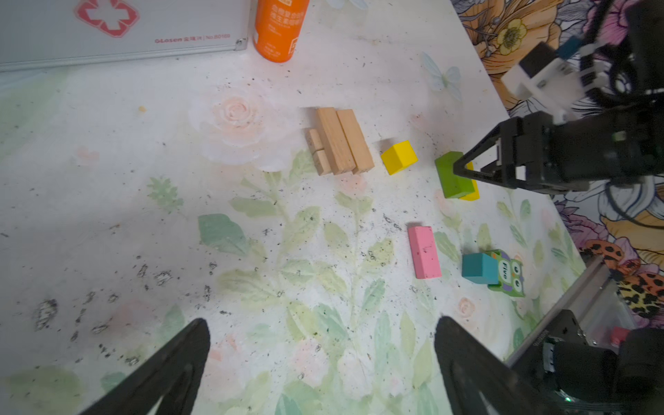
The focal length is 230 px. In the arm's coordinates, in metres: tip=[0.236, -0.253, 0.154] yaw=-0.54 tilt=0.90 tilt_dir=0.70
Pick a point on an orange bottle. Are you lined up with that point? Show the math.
Orange bottle: pixel (280, 15)
Spot straight below the gripper: (263, 313)
Gap right in the image ≈ -0.016 m (as if seen from straight overhead; perspective puts the point's pixel right of the landing spot)
Gap up in the image ≈ 0.275 m
Image right, in the arm's axes = (cos(yaw), sin(yaw)) = (cos(-0.54), sin(-0.54)) = (0.858, -0.514)
Image up, in the arm's axes = (-sin(yaw), cos(yaw)) = (0.514, 0.858)
Move = gap right * image right + gap up * image up = -0.016 * (0.858, -0.514) + 0.275 * (0.514, 0.858) = (0.128, 0.244) m
Goal = tip + move = (0.236, -0.253) + (0.128, 0.244) = (0.364, -0.009) m
Length of the move = sqrt(0.128^2 + 0.244^2) = 0.276 m
Lined up (within 0.02 m)? 0.276 >= 0.02, so no
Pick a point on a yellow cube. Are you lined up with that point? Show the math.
Yellow cube: pixel (399, 156)
Spot straight below the gripper: (263, 313)
Gap right in the image ≈ 0.153 m
Gap up in the image ≈ 0.170 m
Image right, in the arm's axes = (cos(yaw), sin(yaw)) = (cos(-0.54), sin(-0.54)) = (0.858, -0.514)
Image up, in the arm's axes = (-sin(yaw), cos(yaw)) = (0.514, 0.858)
Move = gap right * image right + gap up * image up = 0.153 * (0.858, -0.514) + 0.170 * (0.514, 0.858) = (0.219, 0.067) m
Goal = tip + move = (0.236, -0.253) + (0.219, 0.067) = (0.455, -0.186) m
Length of the move = sqrt(0.219^2 + 0.067^2) = 0.229 m
Lined up (within 0.02 m)? 0.229 >= 0.02, so no
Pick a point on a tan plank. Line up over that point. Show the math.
Tan plank: pixel (333, 137)
Spot straight below the gripper: (263, 313)
Gap right in the image ≈ 0.059 m
Gap up in the image ≈ 0.173 m
Image right, in the arm's axes = (cos(yaw), sin(yaw)) = (cos(-0.54), sin(-0.54)) = (0.858, -0.514)
Image up, in the arm's axes = (-sin(yaw), cos(yaw)) = (0.514, 0.858)
Move = gap right * image right + gap up * image up = 0.059 * (0.858, -0.514) + 0.173 * (0.514, 0.858) = (0.140, 0.118) m
Goal = tip + move = (0.236, -0.253) + (0.140, 0.118) = (0.376, -0.135) m
Length of the move = sqrt(0.140^2 + 0.118^2) = 0.183 m
Lined up to begin with (within 0.02 m)? 0.183 >= 0.02, so no
